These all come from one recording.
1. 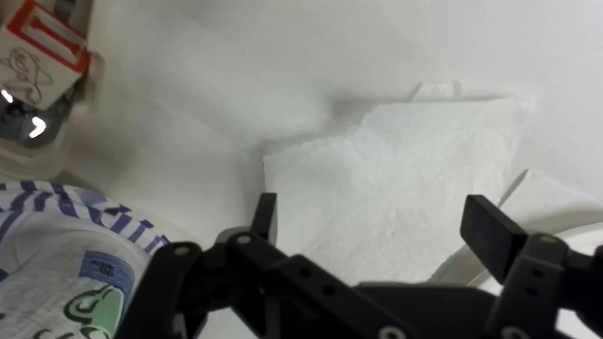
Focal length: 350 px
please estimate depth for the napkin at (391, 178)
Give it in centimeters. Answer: roughly 23cm
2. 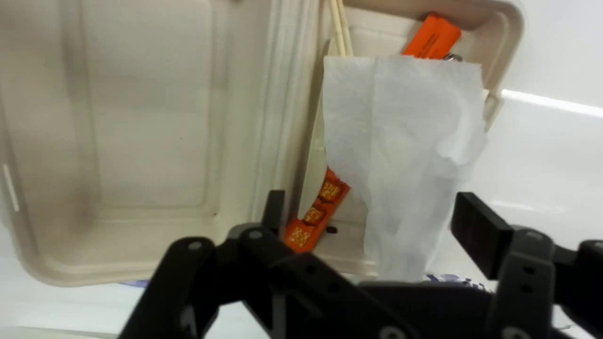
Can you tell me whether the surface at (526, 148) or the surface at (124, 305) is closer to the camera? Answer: the surface at (526, 148)
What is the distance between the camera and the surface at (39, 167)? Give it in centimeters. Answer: roughly 22cm
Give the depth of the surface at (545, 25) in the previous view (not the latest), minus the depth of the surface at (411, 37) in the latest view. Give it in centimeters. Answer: -5cm
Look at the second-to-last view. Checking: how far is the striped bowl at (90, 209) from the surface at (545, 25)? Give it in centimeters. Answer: roughly 26cm
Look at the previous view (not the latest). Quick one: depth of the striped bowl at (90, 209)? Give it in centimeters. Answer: roughly 18cm
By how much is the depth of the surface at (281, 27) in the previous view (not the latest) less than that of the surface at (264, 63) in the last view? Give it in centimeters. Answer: 4cm
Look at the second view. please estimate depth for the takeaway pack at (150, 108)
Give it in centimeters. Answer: roughly 25cm
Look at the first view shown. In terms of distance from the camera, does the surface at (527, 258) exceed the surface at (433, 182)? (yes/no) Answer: no
